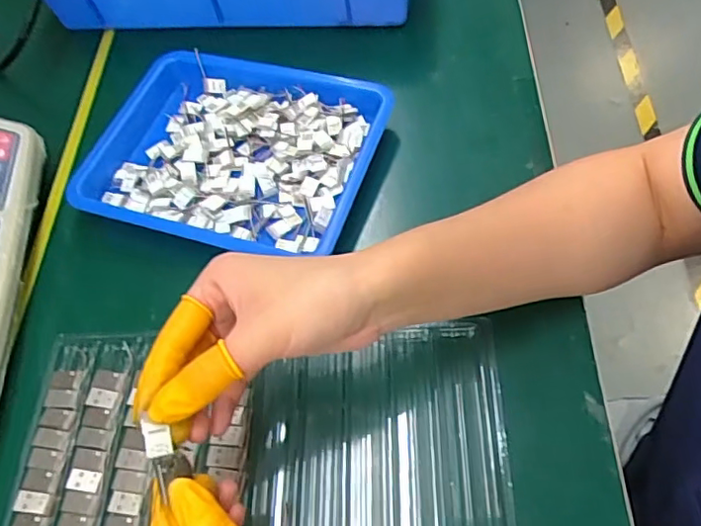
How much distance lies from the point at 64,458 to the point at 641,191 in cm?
38.5

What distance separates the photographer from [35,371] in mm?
403

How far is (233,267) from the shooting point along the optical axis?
11.34 inches

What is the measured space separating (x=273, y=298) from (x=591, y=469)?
0.673 ft

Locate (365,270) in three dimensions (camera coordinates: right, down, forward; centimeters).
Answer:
(0.7, 0.4, 28.1)

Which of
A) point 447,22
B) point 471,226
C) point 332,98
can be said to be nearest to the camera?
point 471,226

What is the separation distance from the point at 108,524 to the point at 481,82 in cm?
42.9

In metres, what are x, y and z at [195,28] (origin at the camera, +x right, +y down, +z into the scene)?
(-0.149, -0.225, 0.556)

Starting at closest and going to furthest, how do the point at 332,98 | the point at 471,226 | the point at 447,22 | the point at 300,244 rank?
1. the point at 471,226
2. the point at 300,244
3. the point at 332,98
4. the point at 447,22

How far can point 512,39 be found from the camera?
20.15 inches

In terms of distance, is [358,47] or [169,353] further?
[358,47]

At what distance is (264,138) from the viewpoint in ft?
1.518

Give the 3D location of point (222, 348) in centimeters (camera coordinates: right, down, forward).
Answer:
(-5.8, 3.9, 26.2)

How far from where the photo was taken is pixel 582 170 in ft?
1.177

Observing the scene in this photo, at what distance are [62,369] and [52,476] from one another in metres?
0.070

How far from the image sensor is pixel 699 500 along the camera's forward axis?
236mm

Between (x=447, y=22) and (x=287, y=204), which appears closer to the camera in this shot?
(x=287, y=204)

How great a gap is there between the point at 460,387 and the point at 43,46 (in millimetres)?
511

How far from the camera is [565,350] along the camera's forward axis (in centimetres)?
36.3

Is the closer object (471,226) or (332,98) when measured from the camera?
(471,226)

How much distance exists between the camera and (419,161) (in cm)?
45.8

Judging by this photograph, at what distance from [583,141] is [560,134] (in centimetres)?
6.0

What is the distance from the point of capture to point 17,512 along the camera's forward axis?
1.113 feet
